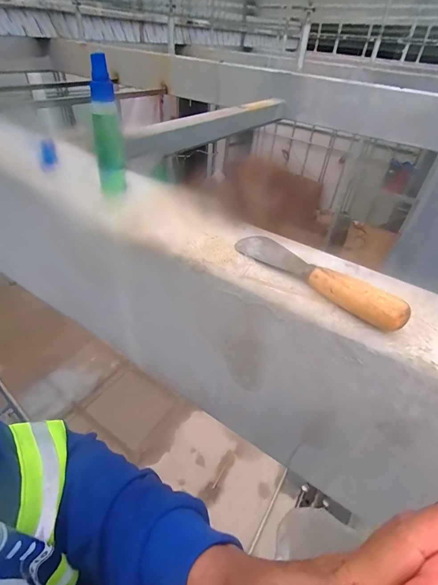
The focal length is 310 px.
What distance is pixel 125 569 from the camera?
22.2cm

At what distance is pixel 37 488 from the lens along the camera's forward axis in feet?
0.818

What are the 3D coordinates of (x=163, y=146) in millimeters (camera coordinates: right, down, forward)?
(-243, -641, 1344)

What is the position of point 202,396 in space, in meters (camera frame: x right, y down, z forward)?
(-0.021, 0.133, 0.401)

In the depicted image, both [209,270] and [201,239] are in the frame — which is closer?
[209,270]

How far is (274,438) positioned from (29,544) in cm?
23.5

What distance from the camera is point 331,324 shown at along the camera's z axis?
0.235m

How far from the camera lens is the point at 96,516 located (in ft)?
0.840

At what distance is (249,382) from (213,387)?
0.067 m

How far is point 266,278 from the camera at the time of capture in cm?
26.6

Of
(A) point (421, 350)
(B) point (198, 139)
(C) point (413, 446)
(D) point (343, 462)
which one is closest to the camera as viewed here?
(A) point (421, 350)

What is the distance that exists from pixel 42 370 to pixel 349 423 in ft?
2.185

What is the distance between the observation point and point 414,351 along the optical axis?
21.6cm

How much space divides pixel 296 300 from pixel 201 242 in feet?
0.375

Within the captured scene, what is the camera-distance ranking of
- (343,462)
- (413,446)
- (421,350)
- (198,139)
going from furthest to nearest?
1. (198,139)
2. (343,462)
3. (413,446)
4. (421,350)

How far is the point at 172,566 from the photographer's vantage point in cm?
21.4

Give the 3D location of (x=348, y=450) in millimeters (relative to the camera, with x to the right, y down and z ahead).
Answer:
(121, 148, 295)

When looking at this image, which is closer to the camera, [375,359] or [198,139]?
[375,359]

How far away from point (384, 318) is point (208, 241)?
0.555 feet

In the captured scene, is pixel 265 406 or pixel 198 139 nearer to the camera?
pixel 265 406

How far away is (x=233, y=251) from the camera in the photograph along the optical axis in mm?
295

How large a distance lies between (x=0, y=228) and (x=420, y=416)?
399 millimetres

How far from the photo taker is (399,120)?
5.753 ft
